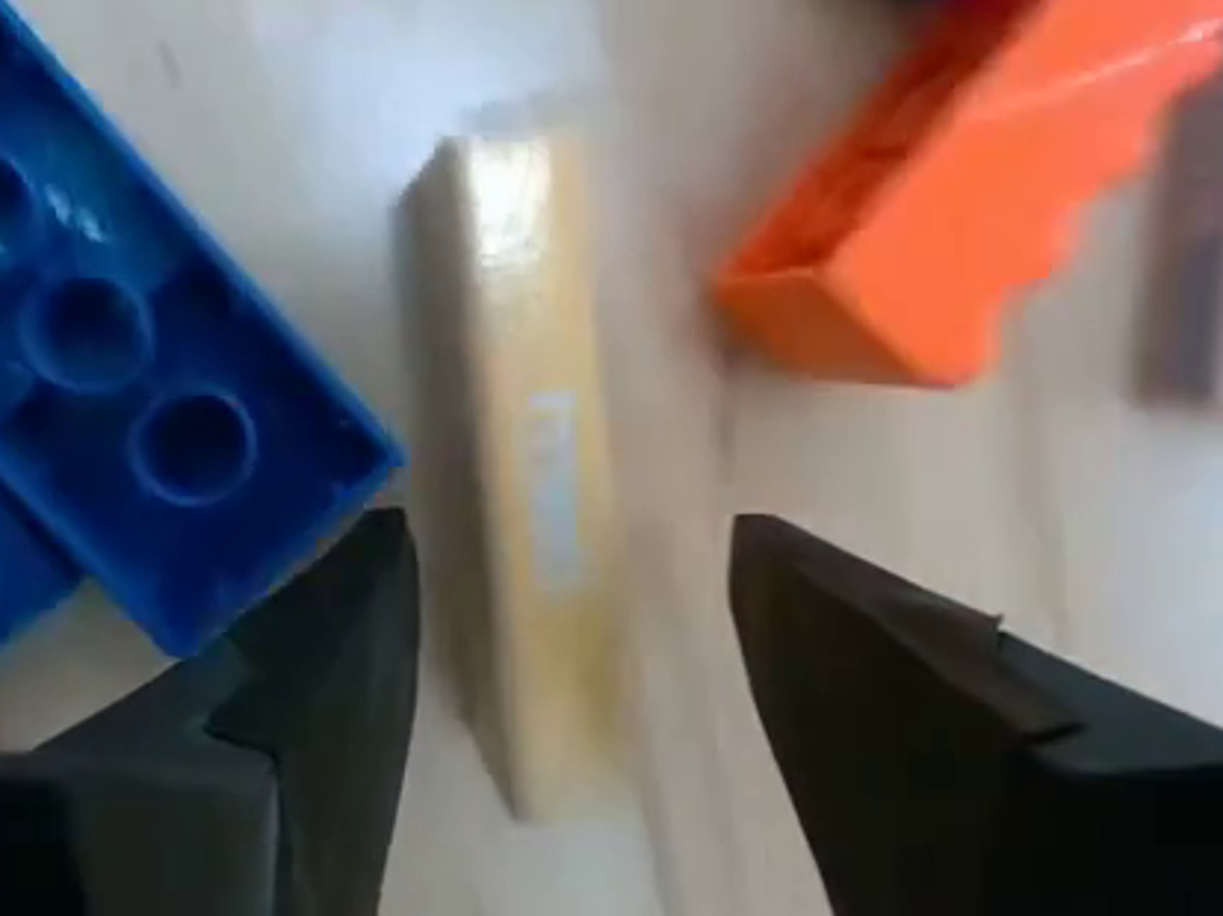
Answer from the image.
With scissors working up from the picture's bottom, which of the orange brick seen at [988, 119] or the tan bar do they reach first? the tan bar
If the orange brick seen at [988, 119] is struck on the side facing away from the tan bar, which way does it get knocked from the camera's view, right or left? left
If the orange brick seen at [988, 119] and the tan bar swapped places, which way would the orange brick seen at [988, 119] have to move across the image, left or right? left
